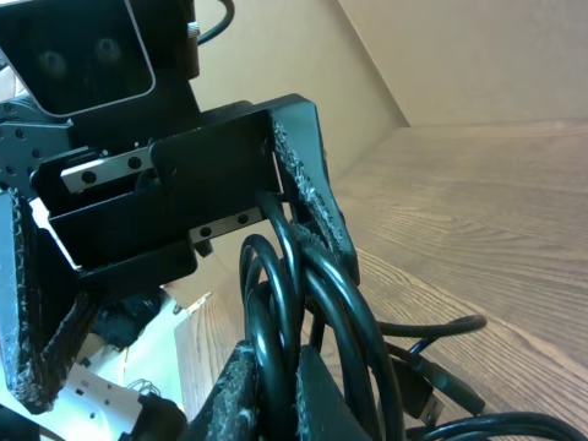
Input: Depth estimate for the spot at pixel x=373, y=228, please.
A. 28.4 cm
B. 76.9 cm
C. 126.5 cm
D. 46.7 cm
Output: B
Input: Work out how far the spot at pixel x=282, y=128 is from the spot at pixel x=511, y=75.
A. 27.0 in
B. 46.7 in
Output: A
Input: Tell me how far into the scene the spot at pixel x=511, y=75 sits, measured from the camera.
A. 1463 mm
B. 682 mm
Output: B
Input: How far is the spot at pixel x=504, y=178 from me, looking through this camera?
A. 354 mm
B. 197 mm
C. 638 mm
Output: C
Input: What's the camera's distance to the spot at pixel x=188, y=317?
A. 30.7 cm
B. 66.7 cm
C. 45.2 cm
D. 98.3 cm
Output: D
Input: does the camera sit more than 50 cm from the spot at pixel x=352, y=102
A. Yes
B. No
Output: A
